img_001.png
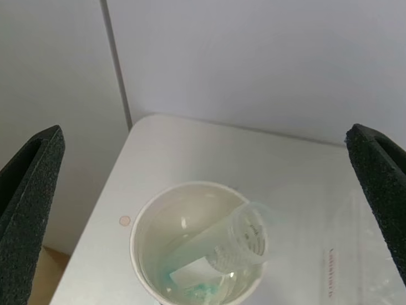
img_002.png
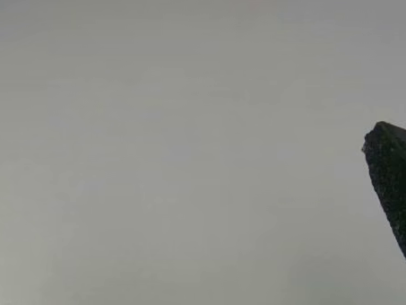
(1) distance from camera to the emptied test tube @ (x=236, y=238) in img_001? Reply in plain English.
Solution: Close to 22.0 cm.
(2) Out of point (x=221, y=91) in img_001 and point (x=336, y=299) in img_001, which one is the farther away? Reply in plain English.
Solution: That's point (x=221, y=91) in img_001.
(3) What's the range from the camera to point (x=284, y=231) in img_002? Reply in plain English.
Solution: The depth is 28.6 cm.
